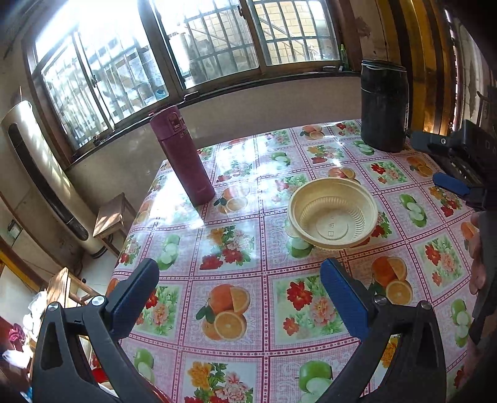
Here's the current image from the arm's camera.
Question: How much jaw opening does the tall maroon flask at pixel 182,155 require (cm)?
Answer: Approximately 6.2 cm.

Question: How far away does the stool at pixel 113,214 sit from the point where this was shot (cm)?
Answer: Approximately 110.3 cm.

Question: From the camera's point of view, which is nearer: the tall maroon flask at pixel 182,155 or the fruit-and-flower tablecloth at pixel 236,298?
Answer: The fruit-and-flower tablecloth.

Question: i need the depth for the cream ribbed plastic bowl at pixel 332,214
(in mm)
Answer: Approximately 311 mm.

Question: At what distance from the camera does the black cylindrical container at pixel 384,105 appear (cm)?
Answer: Approximately 32.9 cm.

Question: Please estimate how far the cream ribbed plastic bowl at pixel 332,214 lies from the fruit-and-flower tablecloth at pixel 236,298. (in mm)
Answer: Approximately 215 mm.

